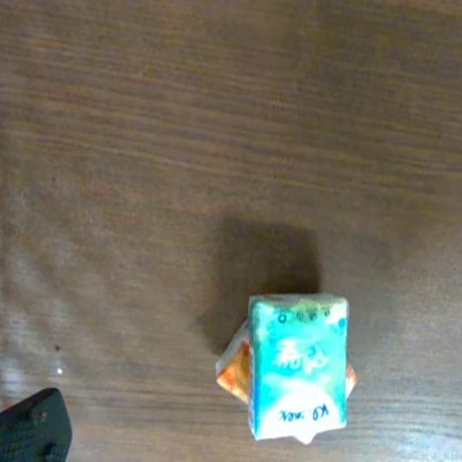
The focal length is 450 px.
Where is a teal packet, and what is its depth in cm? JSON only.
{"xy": [298, 322], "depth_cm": 23.7}
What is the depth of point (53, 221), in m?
0.27
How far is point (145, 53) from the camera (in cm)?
24.7
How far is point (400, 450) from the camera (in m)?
0.32
